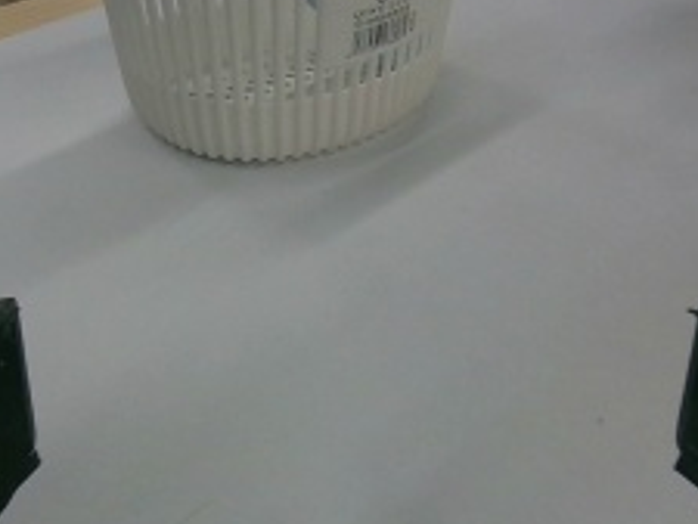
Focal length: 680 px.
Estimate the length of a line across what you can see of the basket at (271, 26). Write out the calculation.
Actual size ≈ 14.0 cm
Edge pixels: (110, 31), (445, 31)
Size in pixels = 445 - 110 = 335 px
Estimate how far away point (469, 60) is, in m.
0.363
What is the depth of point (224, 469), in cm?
18.7
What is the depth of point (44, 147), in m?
0.301
